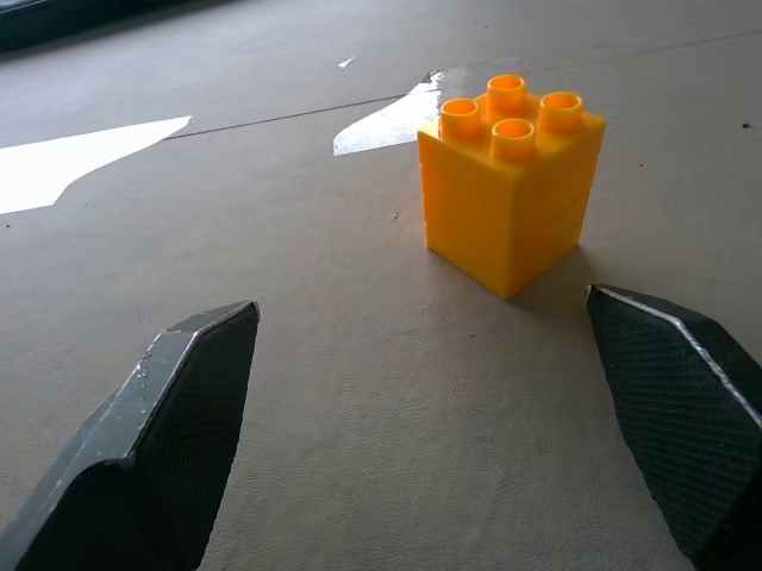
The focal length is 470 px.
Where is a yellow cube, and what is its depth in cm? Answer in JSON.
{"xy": [510, 179], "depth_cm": 10.3}
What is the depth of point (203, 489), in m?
0.073
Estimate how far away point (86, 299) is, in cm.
14.8
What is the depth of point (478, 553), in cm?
8.1
